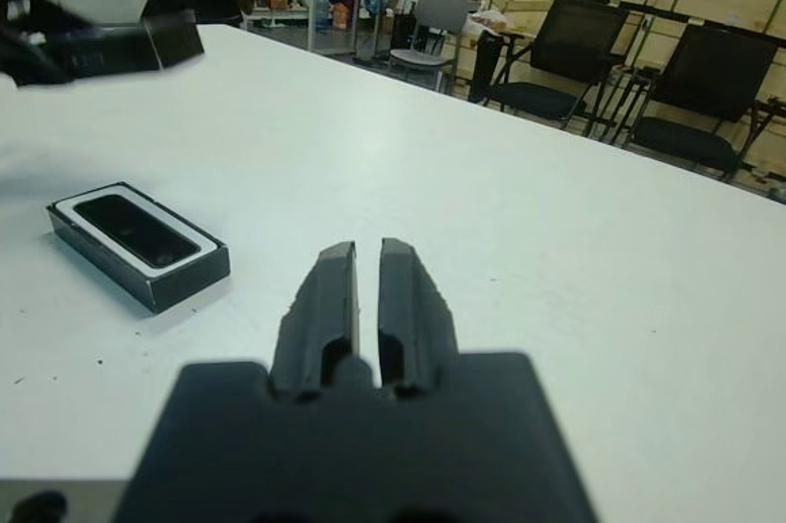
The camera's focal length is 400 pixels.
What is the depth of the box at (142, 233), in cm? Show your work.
Real span ≈ 5.2 cm
Endpoints: (109, 276), (164, 207)
Span in the image = sqrt((164 - 109)^2 + (276 - 207)^2) = 88 px
Distance from the camera = focal length * real span / span in the image = 400 * 5.2 / 88 = 23.6 cm
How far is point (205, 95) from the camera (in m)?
0.503
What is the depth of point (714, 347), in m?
0.243
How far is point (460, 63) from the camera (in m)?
2.497
